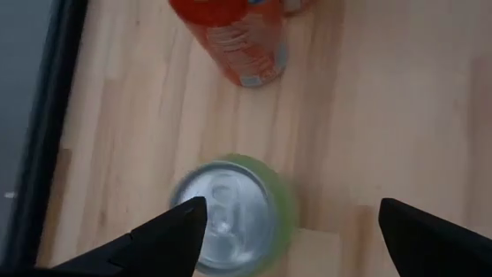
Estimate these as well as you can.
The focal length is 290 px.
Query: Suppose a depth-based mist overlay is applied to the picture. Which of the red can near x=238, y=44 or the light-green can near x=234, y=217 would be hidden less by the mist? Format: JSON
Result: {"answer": "the light-green can"}
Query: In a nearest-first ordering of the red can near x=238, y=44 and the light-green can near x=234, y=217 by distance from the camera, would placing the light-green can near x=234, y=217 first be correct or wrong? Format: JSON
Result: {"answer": "correct"}
